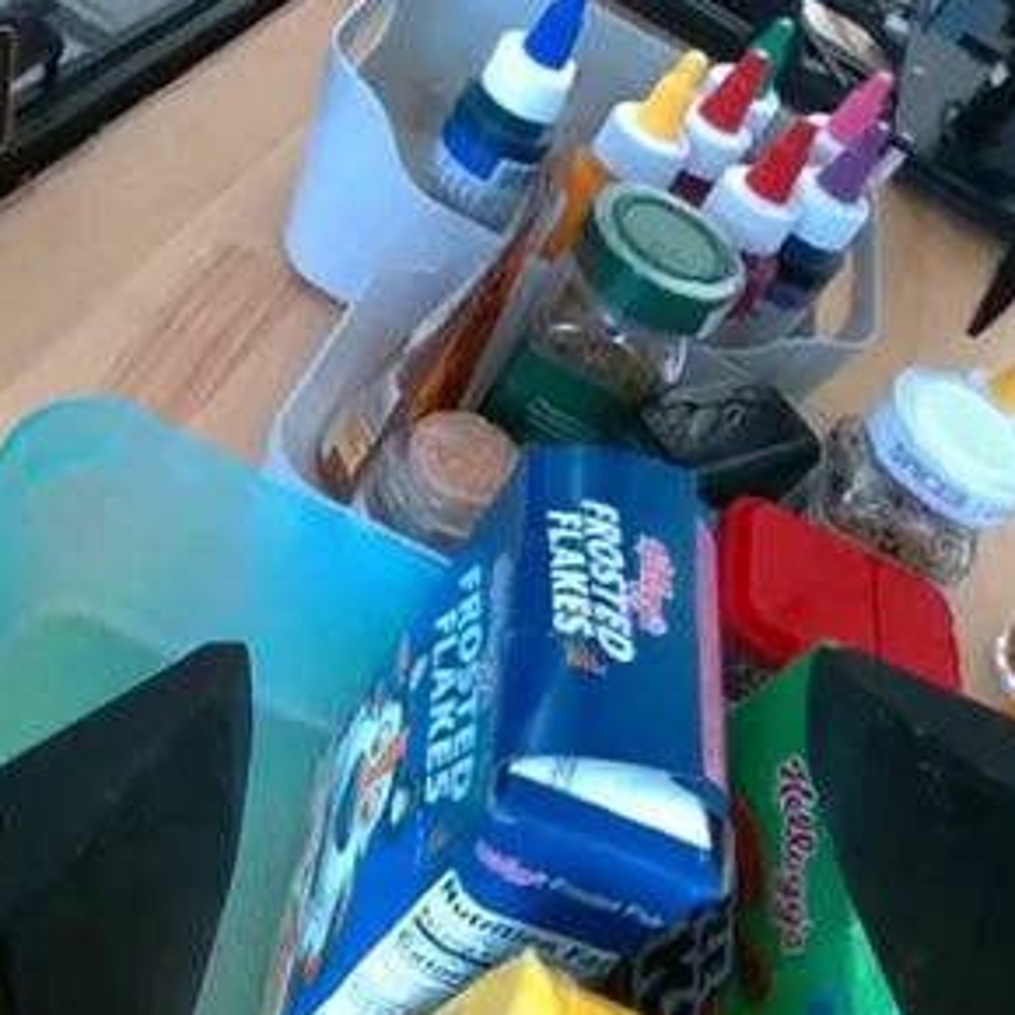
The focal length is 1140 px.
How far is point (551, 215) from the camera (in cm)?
32.5
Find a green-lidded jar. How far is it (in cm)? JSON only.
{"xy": [656, 267], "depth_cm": 28.2}
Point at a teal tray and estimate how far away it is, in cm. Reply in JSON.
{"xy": [117, 551], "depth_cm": 26.6}
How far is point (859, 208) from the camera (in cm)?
36.9
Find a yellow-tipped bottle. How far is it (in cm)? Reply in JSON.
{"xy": [638, 148], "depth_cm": 34.3}
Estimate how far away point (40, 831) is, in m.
0.068
